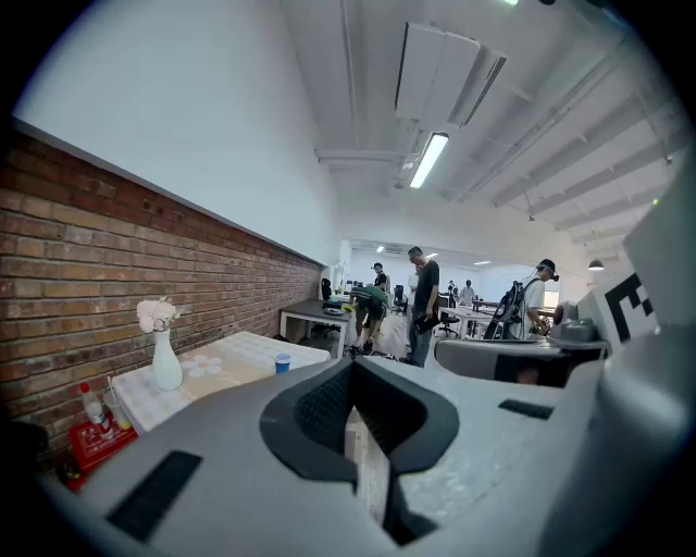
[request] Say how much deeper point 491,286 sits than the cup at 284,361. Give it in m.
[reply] 3.88
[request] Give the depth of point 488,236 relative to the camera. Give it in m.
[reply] 3.37
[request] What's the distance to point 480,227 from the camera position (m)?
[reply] 3.39
